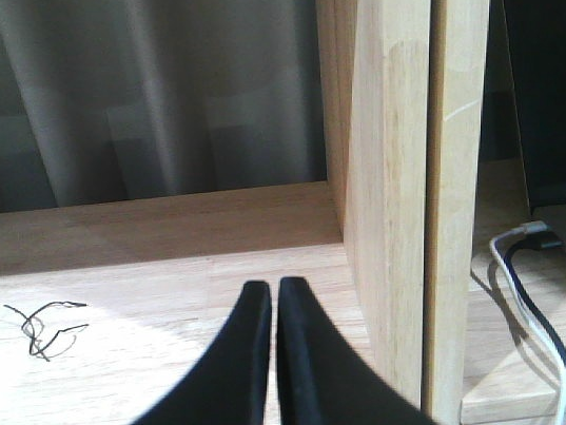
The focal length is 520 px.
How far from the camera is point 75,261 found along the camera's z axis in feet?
1.523

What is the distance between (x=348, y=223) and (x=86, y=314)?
207 millimetres

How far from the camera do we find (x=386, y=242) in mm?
245

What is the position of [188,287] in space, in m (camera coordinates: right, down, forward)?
(-0.075, 0.059, 0.413)

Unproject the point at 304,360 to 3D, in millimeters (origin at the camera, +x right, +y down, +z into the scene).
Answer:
(3, 23, 84)

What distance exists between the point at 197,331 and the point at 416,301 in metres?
0.168

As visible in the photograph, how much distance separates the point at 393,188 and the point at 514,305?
189 millimetres

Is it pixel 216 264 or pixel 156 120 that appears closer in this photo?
pixel 216 264

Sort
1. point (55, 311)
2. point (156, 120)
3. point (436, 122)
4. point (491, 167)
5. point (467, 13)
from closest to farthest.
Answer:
point (467, 13)
point (436, 122)
point (55, 311)
point (491, 167)
point (156, 120)

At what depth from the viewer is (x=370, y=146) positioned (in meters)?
0.259

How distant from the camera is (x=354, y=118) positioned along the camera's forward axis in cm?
30.6

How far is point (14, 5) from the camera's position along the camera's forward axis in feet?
1.753

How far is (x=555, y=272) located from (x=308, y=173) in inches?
12.23

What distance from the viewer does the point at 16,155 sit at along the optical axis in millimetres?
625

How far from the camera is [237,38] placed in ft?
1.885

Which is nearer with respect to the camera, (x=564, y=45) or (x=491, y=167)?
(x=564, y=45)

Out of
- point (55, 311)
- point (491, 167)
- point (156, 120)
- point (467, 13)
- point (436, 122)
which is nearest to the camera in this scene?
point (467, 13)

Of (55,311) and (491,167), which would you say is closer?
(55,311)

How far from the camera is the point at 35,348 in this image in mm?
365

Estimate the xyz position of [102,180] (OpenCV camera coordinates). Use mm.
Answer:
(-217, -38, 627)

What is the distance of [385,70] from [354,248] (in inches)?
7.28

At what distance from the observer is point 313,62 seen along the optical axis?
58.5 centimetres
